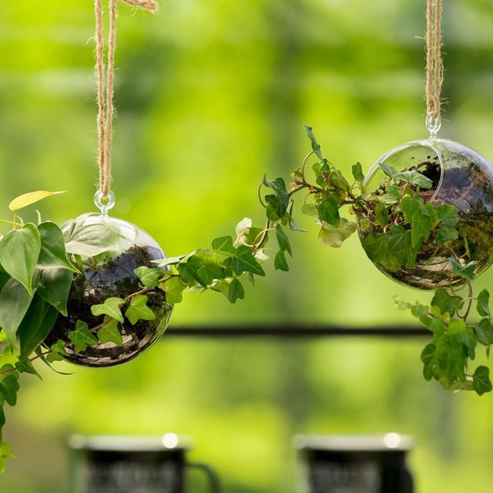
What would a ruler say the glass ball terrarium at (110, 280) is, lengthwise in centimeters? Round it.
Around 10 centimeters.

